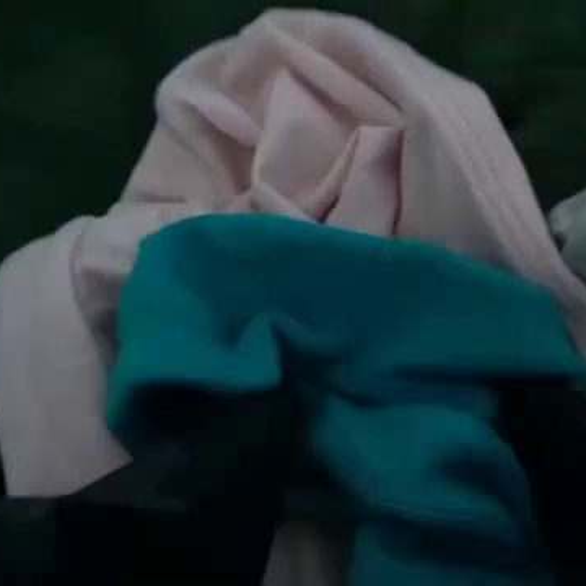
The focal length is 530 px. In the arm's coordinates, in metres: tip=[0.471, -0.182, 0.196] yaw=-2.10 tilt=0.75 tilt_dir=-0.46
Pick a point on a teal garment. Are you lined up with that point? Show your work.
Teal garment: pixel (318, 409)
Spot straight below the gripper: (395, 384)
Error right in the picture ≈ -0.014 m
Error up in the picture ≈ -0.007 m
Picture right, in the arm's axes = (cos(yaw), sin(yaw)) = (cos(-2.10), sin(-2.10)) = (-0.505, -0.863)
Picture up, in the arm's axes = (-sin(yaw), cos(yaw)) = (0.863, -0.505)
Move = error right × picture right + error up × picture up = -0.014 × (-0.505, -0.863) + (-0.007) × (0.863, -0.505) = (0.001, 0.016) m
New position = tip + move = (0.471, -0.182) + (0.001, 0.016) = (0.472, -0.166) m
Distance to move = √(0.001² + 0.016²) = 0.016 m
Lined up (within 0.02 m)? 0.016 < 0.02, so yes
